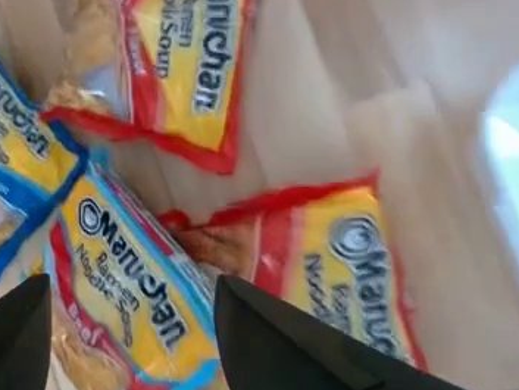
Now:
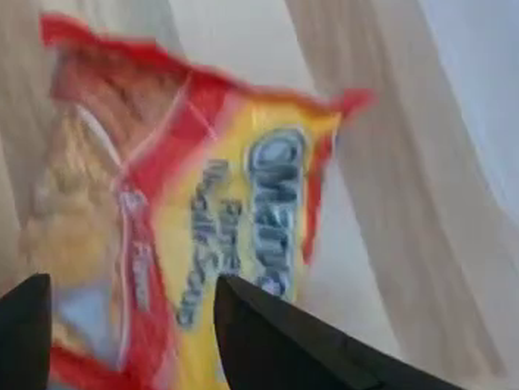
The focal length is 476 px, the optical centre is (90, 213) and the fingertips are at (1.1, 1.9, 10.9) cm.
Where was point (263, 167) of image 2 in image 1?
out of view
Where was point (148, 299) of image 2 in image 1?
[142, 68]
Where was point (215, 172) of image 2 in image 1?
out of view
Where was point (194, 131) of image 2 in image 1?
out of view
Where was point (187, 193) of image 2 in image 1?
out of view
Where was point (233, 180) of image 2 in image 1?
out of view
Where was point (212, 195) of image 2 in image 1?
out of view
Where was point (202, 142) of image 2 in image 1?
out of view
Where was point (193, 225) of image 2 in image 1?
[163, 10]
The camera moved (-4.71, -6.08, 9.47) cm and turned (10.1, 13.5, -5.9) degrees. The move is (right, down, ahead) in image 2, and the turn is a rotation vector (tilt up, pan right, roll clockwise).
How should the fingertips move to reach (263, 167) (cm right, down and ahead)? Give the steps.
Match in image 1: out of view, so can't triangulate
Depth by eye ≈ 16.3 cm
Right of the camera = (x - centre x) · depth / focal length = (263 - 90) · 16.3 / 476 = 5.9 cm
Down from the camera = (y - centre y) · depth / focal length = (167 - 213) · 16.3 / 476 = -1.6 cm
Offset = (right, down, depth) - fingertips = (5.9, -1.6, 16.3) - (1.1, 1.9, 10.9) = (4.8, -3.5, 5.4) cm
Between the fingers? no
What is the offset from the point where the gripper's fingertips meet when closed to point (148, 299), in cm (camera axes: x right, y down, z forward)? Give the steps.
Match in image 1: (142, 68)
Lens distortion: small
With the camera's turn undone = (142, 68) rotated by (-10.1, -13.5, 5.9) degrees = (39, 156)
Disparity in y = 156 - 299 = -143 px
Pixels from centre = 156 - 213 = -57 px
Depth = (focal length · move down - pixels from centre · move ahead) / disparity = (476 · (-6.08) - (-57) · 9.47) / (-143) = (-2894.08 - (-539.79)) / (-143) = -2354.29 / (-143) = 16.5 cm
Right of the camera = (x - centre x) · depth / focal length = (148 - 90) · 16.5 / 476 = 2.0 cm
Down from the camera = (y - centre y) · depth / focal length = (299 - 213) · 16.5 / 476 = 3.0 cm
Offset = (right, down, depth) - fingertips = (2.0, 3.0, 16.5) - (1.1, 1.9, 10.9) = (0.9, 1.1, 5.6) cm
Between the fingers? no
